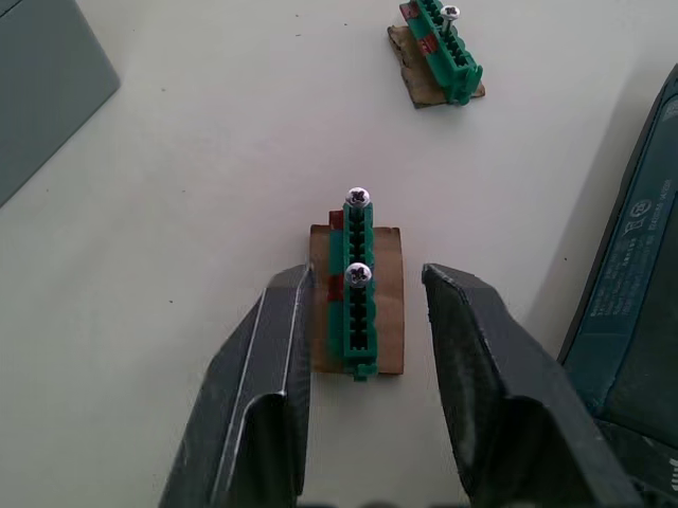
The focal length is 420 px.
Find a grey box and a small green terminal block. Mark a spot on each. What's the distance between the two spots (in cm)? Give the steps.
Grey box: pixel (36, 41), depth ≈ 11.8 cm
Small green terminal block: pixel (352, 333), depth ≈ 9.8 cm
Gap across the image ≈ 11.9 cm
Depth gap = 11.8 - 9.8 = 2.0 cm
Straight-line distance = √(gap across the image² + depth gap²) = √(11.9² + 2.0²) = 12.1 cm
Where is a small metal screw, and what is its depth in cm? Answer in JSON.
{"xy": [358, 274], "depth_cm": 10.1}
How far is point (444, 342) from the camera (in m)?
0.086
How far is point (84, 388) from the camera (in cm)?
11.0
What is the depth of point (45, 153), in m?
0.138
